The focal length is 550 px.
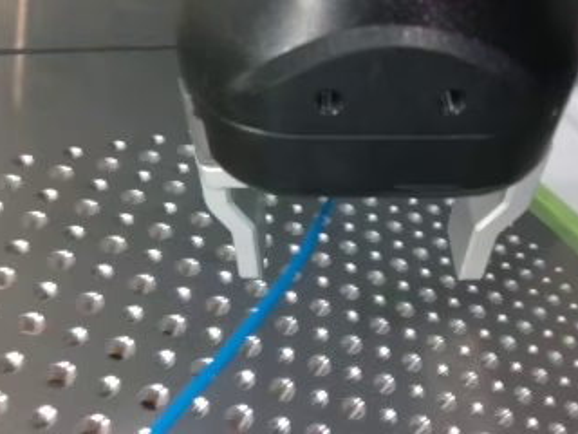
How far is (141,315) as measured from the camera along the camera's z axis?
194 mm

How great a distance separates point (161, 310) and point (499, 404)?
0.480 ft

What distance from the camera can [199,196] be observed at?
248 millimetres

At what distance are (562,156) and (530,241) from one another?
0.167 metres

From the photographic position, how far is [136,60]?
0.301 metres

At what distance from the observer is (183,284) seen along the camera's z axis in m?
0.210

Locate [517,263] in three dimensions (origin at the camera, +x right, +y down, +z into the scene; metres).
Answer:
(0.132, 0.027, 0.311)

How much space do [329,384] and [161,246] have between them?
8.4 centimetres

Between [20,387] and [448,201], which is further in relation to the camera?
[448,201]

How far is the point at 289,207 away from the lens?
266 millimetres

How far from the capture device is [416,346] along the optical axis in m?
0.234

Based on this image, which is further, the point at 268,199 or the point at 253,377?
the point at 268,199

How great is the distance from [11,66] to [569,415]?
29.9 cm

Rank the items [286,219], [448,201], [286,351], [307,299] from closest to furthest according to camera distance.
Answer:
[286,351] → [307,299] → [286,219] → [448,201]

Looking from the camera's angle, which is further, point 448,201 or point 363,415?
point 448,201

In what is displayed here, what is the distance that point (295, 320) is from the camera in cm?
21.8

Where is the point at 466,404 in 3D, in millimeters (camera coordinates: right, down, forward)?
(74, 78, 222)

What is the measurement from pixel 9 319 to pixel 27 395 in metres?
0.026

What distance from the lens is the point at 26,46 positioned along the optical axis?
27.4 cm

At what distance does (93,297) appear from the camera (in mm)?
192

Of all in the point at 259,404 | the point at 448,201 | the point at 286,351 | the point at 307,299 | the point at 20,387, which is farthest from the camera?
the point at 448,201

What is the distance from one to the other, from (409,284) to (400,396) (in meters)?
0.064

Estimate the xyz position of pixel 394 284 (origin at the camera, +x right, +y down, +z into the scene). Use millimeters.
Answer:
(50, 32, 257)
